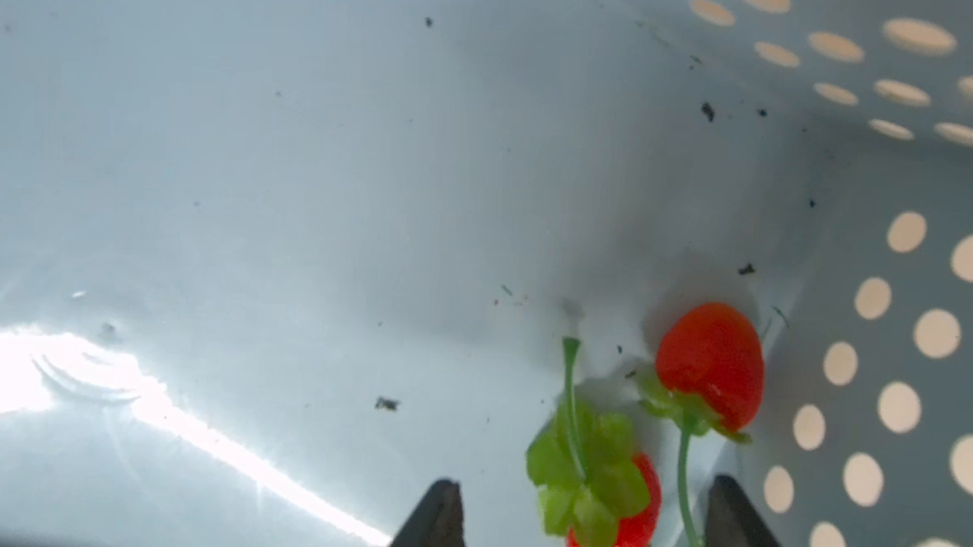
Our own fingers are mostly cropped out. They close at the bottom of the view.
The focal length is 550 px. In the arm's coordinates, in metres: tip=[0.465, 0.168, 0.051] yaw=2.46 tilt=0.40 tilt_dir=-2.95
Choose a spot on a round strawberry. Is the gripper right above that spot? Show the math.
Round strawberry: pixel (709, 363)
Spot straight below the gripper: (528, 412)
Error right in the image ≈ 0.041 m
Error up in the image ≈ 0.010 m
Image right, in the arm's axes = (cos(yaw), sin(yaw)) = (cos(2.46), sin(2.46)) = (-0.777, 0.630)
Image up, in the arm's axes = (-sin(yaw), cos(yaw)) = (-0.630, -0.777)
Move = error right × image right + error up × image up = 0.041 × (-0.777, 0.630) + 0.010 × (-0.630, -0.777) = (-0.038, 0.018) m
Target = tip + move = (0.465, 0.168) + (-0.038, 0.018) = (0.427, 0.186) m
Distance to move = √((-0.038)² + 0.018²) = 0.042 m
Lined up (within 0.02 m)? 0.042 ≥ 0.02, so no
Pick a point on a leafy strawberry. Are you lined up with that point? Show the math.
Leafy strawberry: pixel (606, 524)
Spot straight below the gripper: (528, 412)
Error right in the image ≈ 0.014 m
Error up in the image ≈ -0.018 m
Image right, in the arm's axes = (cos(yaw), sin(yaw)) = (cos(2.46), sin(2.46)) = (-0.777, 0.630)
Image up, in the arm's axes = (-sin(yaw), cos(yaw)) = (-0.630, -0.777)
Move = error right × image right + error up × image up = 0.014 × (-0.777, 0.630) + (-0.018) × (-0.630, -0.777) = (0.000, 0.023) m
Target = tip + move = (0.465, 0.168) + (0.000, 0.023) = (0.465, 0.191) m
Distance to move = √(0.000² + 0.023²) = 0.023 m
Lined up (within 0.02 m)? 0.023 ≥ 0.02, so no
